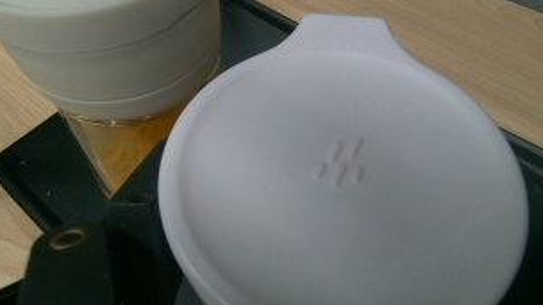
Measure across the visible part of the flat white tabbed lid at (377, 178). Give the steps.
True size ~ 5.2 cm
Opposite edges: (159, 178), (520, 178)
Apparent size = 520 - 159 = 361 px
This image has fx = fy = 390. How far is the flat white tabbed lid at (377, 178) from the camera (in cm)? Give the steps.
Depth = focal length * true size / apparent size = 390 * 5.2 / 361 = 5.6 cm
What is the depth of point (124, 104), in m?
0.10
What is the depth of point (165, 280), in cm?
7.5
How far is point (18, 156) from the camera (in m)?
0.22
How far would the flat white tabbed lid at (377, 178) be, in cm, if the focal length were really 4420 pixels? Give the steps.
Depth = focal length * true size / apparent size = 4420 * 5.2 / 361 = 63.7 cm
